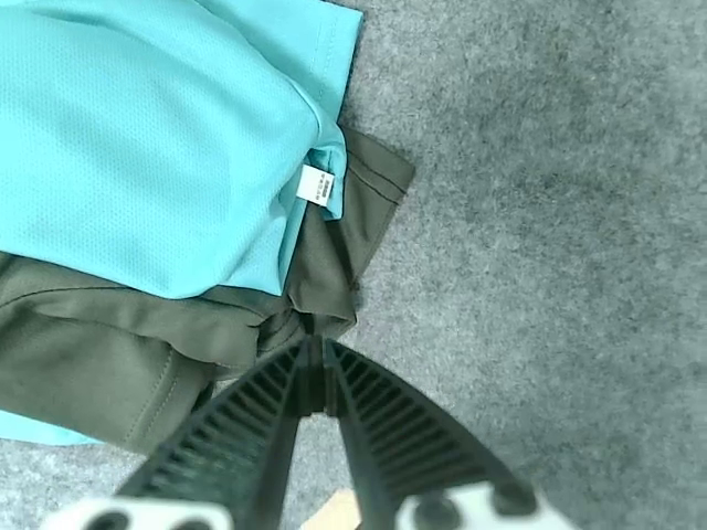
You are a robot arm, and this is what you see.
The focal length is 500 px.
**Question:** What's the camera's distance to point 236,92, in centimeters? Round it.
**Answer:** 18cm

**Question:** Who is nearer to the camera, point 546,130 or point 257,416?
**Answer:** Point 257,416

**Question:** Please compare point 422,383 and point 177,73 and say which is nearer to the camera.
**Answer:** Point 177,73

**Question:** Work out how far point 257,416 is from point 546,130. I need it in centimeters. Round it.
**Answer:** 17cm

**Question:** What depth does the camera see point 555,88 at, in centimeters? Round it.
**Answer:** 21cm

